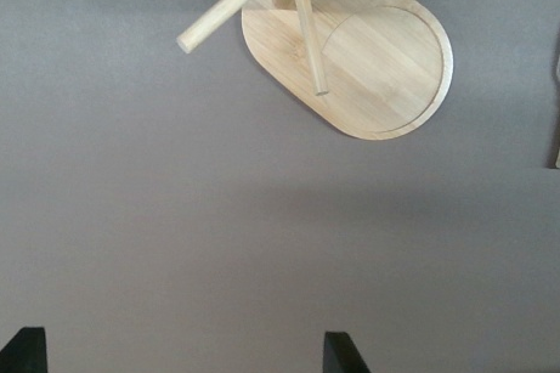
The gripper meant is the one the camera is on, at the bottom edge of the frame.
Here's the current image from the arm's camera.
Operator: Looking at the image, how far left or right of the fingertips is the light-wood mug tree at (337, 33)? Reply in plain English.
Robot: I'd say 127 millimeters to the right.
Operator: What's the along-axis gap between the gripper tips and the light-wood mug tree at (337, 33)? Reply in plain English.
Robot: Approx. 305 millimeters.
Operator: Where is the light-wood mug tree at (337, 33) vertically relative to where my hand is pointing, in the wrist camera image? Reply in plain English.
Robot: 177 millimeters up in the tool frame.
